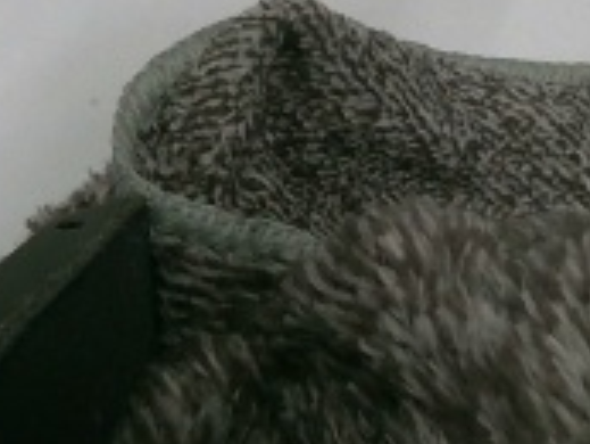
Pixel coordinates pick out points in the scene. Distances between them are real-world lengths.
The estimated distance from pixel <451, 39> to pixel <417, 421> is eight centimetres.
The estimated distance from pixel <100, 29> to pixel <237, 25> is five centimetres.
When pixel <100, 29> and pixel <63, 432> are compared by distance to the camera, the closer is pixel <63, 432>.
The image puts pixel <417, 421> at a depth of eleven centimetres.
